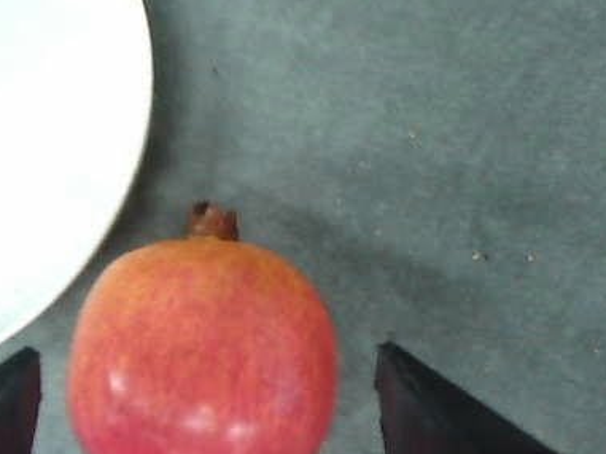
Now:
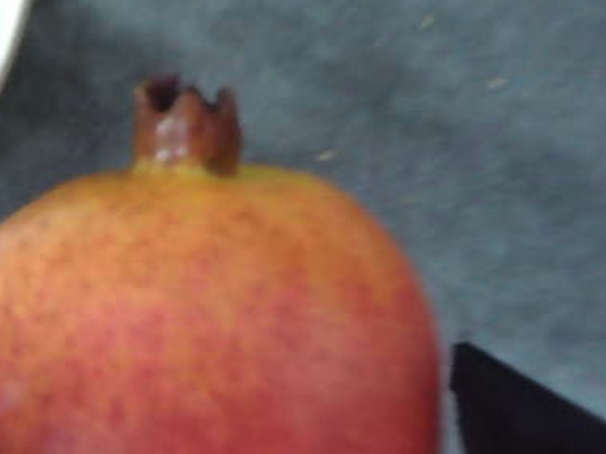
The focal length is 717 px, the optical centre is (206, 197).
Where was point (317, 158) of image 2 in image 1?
hidden
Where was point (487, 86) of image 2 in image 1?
[374, 234]
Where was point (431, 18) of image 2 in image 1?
[341, 198]
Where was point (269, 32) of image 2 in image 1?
[256, 206]
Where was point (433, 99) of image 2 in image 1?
[345, 241]
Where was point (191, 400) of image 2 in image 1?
[195, 315]
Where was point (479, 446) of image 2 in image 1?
on the gripper
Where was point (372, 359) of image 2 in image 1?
[279, 313]
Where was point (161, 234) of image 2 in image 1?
[187, 257]
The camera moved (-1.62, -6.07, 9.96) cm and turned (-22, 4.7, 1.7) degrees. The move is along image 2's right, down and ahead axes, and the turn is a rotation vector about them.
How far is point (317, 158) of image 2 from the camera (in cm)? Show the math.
In image 1: hidden, so can't triangulate
Depth ≈ 14.0 cm
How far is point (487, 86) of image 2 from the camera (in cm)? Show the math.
In image 1: (374, 234)
Lens distortion: small
With the camera's turn undone = (374, 234) rotated by (22, -4.7, -1.7) degrees = (317, -53)
Shift in x = 317 - 487 = -170 px
Pixels from centre = 317 - 206 = 111 px
Depth = (focal length · move right - pixels from centre · move ahead) / shift = (717 · (-1.62) - 111 · 9.96) / (-170) = (-1161.54 - 1105.56) / (-170) = -2267.1 / (-170) = 13.3 cm
